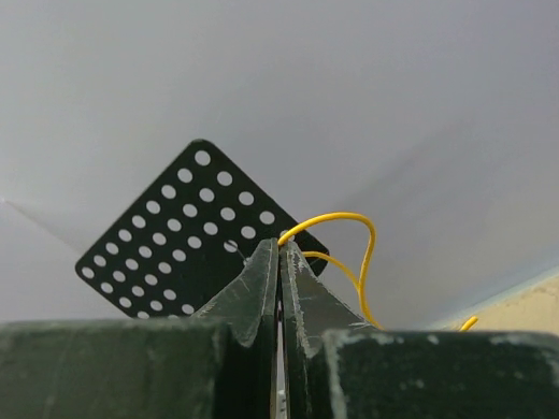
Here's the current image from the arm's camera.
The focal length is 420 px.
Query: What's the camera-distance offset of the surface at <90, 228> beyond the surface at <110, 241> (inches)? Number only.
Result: 13.3
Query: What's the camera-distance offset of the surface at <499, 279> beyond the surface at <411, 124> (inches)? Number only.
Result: 5.9
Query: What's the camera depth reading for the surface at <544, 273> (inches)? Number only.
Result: 33.1
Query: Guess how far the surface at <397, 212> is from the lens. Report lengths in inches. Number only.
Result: 33.6
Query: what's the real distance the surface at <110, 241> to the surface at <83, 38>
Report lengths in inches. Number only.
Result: 15.1
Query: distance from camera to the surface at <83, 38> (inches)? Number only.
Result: 30.4
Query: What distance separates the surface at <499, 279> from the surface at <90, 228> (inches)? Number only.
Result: 37.7
